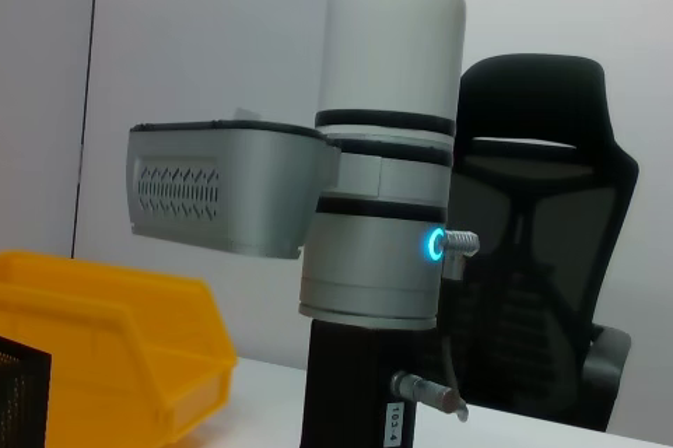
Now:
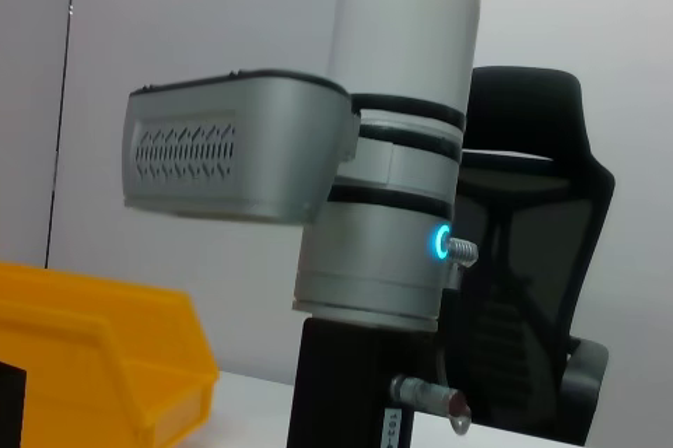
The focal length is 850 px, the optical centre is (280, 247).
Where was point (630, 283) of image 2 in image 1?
[656, 271]
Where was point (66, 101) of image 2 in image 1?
[90, 94]
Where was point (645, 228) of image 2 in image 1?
[671, 216]
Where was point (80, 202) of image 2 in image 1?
[104, 193]
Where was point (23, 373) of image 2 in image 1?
[48, 356]
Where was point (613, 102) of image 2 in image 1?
[639, 89]
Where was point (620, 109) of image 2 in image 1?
[646, 96]
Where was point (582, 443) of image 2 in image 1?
[604, 428]
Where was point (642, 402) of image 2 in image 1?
[668, 390]
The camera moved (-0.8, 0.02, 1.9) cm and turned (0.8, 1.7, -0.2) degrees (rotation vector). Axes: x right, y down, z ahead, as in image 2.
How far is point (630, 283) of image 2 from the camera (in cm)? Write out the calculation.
Match in image 1: (656, 271)
Lens distortion: small
Without the rotation = (656, 271) rotated by (-0.8, -1.7, 0.2) degrees = (626, 284)
Parallax in x = 626 - 630 = -4 px, too small to triangulate
Depth ~ 257.6 cm
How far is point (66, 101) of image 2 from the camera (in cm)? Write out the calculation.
Match in image 1: (90, 94)
Lens distortion: small
Without the rotation = (90, 94) rotated by (-0.8, -1.7, 0.2) degrees = (64, 104)
Parallax in y = 104 - 101 = 3 px, too small to triangulate
Depth ~ 96.1 cm
